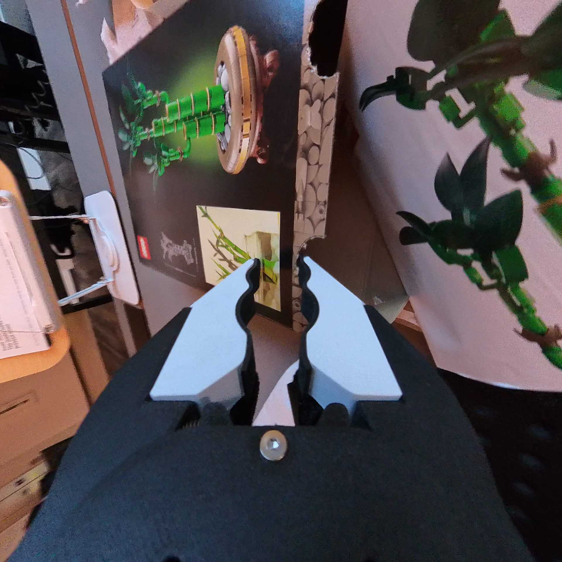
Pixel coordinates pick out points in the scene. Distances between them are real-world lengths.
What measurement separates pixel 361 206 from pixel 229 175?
88mm

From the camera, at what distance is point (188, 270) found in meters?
0.218

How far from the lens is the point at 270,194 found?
0.132m

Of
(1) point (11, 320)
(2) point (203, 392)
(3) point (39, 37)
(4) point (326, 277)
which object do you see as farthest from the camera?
(3) point (39, 37)

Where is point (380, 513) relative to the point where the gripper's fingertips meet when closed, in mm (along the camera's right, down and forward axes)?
(18, 55, -112)

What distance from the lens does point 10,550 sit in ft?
12.415

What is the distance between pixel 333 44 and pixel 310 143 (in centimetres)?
3.8

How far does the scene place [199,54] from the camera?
0.140 meters

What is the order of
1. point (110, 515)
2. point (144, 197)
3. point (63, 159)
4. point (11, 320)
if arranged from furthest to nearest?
1. point (63, 159)
2. point (11, 320)
3. point (144, 197)
4. point (110, 515)

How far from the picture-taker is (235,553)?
38 mm

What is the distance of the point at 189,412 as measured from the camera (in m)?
0.062

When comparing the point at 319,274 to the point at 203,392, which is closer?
the point at 203,392

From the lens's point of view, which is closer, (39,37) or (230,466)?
(230,466)

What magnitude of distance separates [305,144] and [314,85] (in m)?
0.023

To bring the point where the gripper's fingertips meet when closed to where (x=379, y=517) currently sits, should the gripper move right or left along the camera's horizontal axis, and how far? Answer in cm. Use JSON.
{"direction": "right", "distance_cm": 1.8}

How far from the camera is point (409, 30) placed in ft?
0.362

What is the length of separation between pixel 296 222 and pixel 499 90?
98 millimetres

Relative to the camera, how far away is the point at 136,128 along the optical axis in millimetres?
211

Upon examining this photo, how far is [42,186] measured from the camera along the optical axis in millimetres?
2902

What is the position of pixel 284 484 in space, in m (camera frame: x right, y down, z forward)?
(0.001, 0.039, 0.045)

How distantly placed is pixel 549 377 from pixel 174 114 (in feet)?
0.911

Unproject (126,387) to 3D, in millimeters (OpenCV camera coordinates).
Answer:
(-43, 30, 66)

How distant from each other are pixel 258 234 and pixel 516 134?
12.7 centimetres

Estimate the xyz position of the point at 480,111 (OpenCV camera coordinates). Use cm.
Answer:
(8.7, -7.4, 10.3)

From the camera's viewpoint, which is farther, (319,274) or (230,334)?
(319,274)

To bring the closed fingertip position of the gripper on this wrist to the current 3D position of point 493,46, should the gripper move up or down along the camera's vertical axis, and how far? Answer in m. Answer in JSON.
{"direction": "up", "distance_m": 0.081}

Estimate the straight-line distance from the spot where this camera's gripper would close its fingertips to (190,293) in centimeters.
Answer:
24.2
